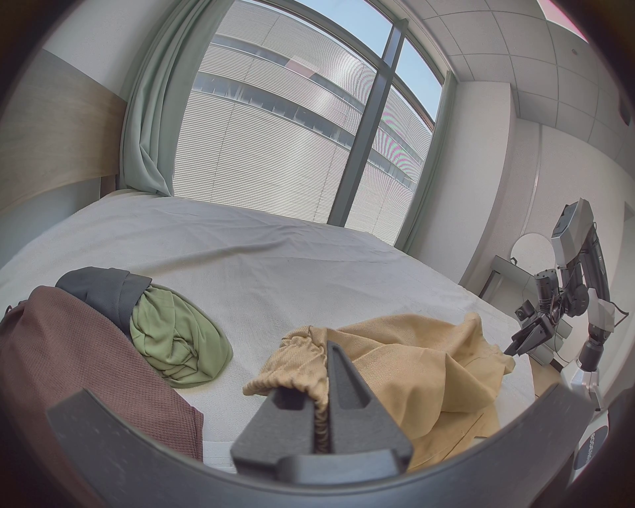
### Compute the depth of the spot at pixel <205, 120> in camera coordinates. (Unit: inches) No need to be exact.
Its depth is about 28 in.

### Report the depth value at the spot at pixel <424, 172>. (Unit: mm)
Depth: 1687 mm.

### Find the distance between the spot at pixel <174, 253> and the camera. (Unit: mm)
Roughly 308 mm from the viewpoint.

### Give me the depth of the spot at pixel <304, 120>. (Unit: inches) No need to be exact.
About 41 in from the camera.

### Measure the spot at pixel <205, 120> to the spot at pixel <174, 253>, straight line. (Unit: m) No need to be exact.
That's roughly 0.92 m.

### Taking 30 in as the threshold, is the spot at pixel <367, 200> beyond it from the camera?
Yep.

